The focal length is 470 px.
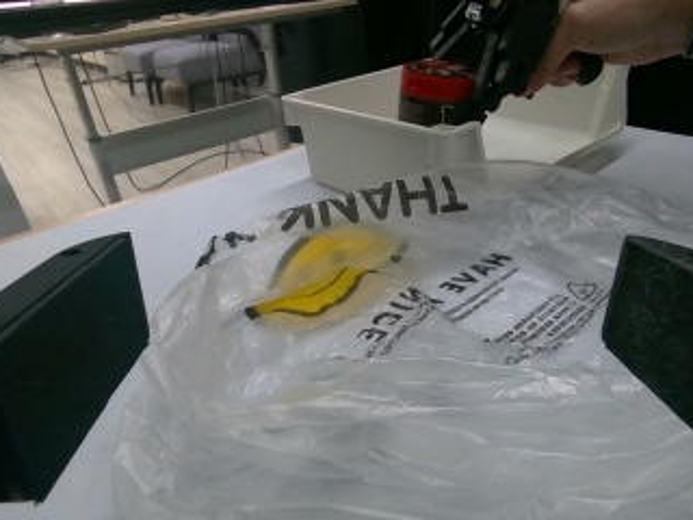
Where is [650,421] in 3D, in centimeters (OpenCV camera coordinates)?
(11.6, 6.2, 17.9)

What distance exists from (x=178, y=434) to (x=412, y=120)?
0.263m

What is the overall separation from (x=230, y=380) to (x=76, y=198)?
210.4 cm

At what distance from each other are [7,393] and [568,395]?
0.206 meters

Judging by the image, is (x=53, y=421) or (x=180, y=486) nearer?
(x=53, y=421)

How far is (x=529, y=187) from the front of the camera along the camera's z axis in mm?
313

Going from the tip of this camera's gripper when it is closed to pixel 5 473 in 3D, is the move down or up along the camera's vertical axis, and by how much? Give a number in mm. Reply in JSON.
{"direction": "down", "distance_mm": 26}

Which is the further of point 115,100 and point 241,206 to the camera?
point 115,100

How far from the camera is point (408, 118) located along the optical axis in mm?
353

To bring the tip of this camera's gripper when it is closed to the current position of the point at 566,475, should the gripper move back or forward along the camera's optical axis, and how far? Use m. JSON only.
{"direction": "forward", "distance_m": 0.056}

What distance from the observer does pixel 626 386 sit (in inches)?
7.85

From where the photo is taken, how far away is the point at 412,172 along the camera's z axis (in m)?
0.344

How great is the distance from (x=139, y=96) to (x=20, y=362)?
11.564 ft

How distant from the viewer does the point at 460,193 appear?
311 mm

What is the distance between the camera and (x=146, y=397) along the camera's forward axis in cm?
22.2

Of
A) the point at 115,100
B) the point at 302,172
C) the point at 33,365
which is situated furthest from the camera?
the point at 115,100

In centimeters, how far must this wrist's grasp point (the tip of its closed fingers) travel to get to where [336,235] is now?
18.0

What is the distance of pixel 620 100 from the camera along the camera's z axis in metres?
0.471

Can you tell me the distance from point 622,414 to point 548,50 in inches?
9.50

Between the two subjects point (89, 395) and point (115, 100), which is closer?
point (89, 395)

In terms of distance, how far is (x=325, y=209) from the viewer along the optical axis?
29.0 centimetres

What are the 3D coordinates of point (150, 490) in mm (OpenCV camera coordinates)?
(-77, 90, 182)

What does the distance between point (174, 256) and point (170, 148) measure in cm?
131.1

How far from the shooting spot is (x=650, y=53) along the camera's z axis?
1.124 ft

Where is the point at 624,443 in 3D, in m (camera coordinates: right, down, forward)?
(0.105, 0.069, 0.176)

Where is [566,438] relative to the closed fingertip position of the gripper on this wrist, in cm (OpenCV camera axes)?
(7.6, 6.7, 6.9)

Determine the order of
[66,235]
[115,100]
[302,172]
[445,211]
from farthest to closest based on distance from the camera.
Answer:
[115,100] → [302,172] → [66,235] → [445,211]
